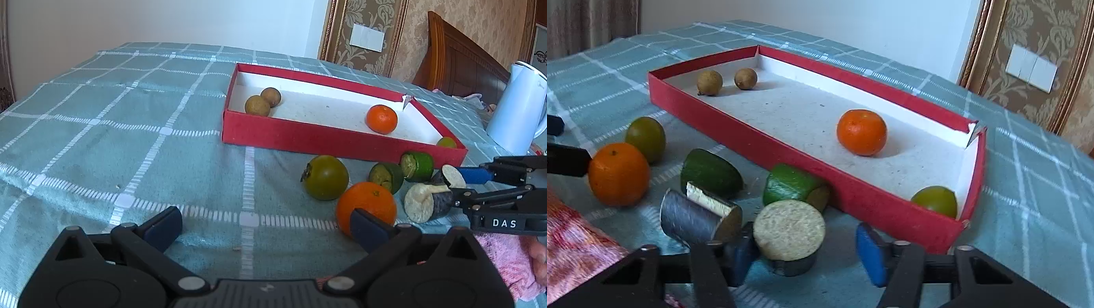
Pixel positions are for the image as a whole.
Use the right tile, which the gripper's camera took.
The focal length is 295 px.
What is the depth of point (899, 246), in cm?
9.3
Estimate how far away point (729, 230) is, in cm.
13.7
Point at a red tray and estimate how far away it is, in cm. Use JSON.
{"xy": [795, 152], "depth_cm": 19.3}
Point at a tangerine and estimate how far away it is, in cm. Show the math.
Position in the image: (862, 132)
Opposite edges: (836, 133), (887, 133)
Size in pixels = 887 − 836 = 51 px
Physical size ≈ 4.5 cm
Depth = focal length × physical size ÷ size in pixels = 295 × 4.5 ÷ 51 = 26.0 cm
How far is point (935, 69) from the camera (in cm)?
83.0
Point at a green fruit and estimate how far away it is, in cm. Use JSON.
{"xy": [935, 201], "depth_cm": 17.8}
